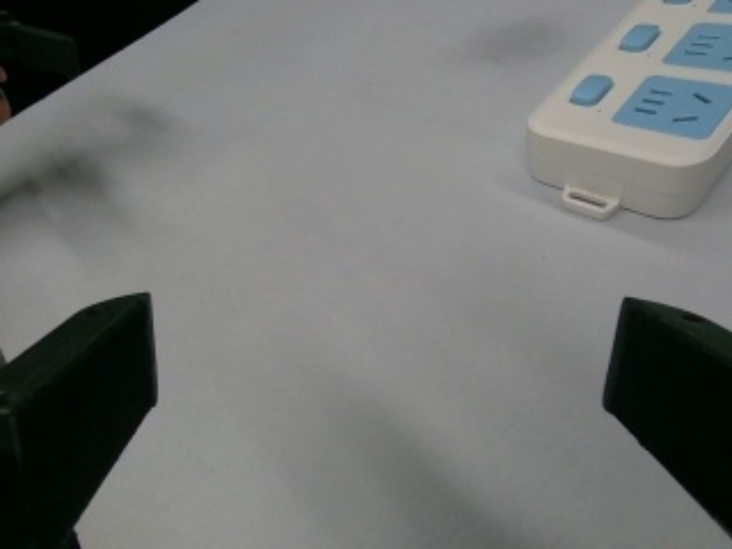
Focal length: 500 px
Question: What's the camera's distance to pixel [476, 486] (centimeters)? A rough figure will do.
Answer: 16

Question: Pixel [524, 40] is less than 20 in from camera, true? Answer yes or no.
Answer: Yes.

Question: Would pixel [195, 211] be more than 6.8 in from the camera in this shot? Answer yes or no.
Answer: Yes.

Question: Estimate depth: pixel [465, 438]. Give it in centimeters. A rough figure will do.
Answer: 17

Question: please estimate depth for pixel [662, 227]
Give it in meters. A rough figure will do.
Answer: 0.20

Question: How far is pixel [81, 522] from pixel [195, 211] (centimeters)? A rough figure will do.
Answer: 18

